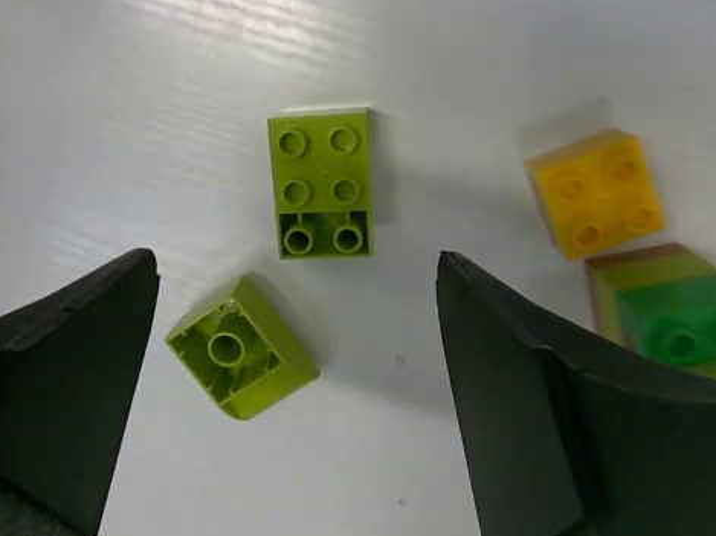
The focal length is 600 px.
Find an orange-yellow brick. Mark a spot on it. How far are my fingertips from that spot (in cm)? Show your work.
Where the fingertips would meet: pixel (293, 265), depth ≈ 14.9 cm
Orange-yellow brick: pixel (594, 191), depth ≈ 18.3 cm
Ahead = object depth - fingertip depth = 18.3 - 14.9 = 3.4 cm
Right of the fingertips ≈ 9.1 cm
Down from the fingertips ≈ -1.8 cm
Total distance = sqrt(ahead^2 + right^2 + down^2) = sqrt(3.4^2 + 9.1^2 + (-1.8)^2) = 9.9 cm
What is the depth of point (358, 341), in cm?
22.3
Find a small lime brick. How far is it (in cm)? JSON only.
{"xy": [245, 350], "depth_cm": 20.8}
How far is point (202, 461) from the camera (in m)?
0.243
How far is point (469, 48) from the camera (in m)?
0.195
